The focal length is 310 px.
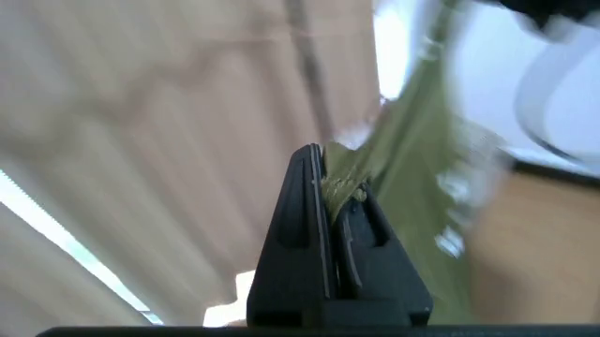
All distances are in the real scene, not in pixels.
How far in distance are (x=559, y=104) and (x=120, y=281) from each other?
150.6cm

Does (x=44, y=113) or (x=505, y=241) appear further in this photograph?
(x=505, y=241)

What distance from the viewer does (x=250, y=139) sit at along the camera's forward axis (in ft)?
3.22

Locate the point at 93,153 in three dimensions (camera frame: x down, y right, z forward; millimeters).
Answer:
(-29, -441, 667)

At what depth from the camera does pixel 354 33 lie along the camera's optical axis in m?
1.19

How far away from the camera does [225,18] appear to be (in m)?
0.81

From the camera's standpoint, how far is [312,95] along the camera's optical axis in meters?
1.13

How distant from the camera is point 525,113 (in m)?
1.17

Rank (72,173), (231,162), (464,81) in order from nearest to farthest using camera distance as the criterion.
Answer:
(72,173)
(231,162)
(464,81)

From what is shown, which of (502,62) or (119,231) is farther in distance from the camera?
(502,62)

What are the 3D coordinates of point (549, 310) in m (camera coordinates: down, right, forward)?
(0.415, 0.728, 0.870)

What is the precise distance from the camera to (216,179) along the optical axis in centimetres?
91.8

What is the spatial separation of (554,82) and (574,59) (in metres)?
0.09

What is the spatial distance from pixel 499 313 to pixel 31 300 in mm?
1222

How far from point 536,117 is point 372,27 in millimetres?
718

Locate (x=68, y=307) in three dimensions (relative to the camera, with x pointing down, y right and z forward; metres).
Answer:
(0.349, -0.558, 0.751)

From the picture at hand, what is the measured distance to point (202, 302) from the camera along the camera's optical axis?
3.442 feet

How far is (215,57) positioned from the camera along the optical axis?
2.713 ft

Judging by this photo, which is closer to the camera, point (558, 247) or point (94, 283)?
point (94, 283)

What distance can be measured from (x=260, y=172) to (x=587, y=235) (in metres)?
1.11

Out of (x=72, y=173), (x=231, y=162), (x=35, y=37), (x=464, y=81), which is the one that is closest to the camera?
(x=35, y=37)

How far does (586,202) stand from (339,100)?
97.1cm

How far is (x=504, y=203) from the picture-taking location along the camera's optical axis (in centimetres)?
116.6
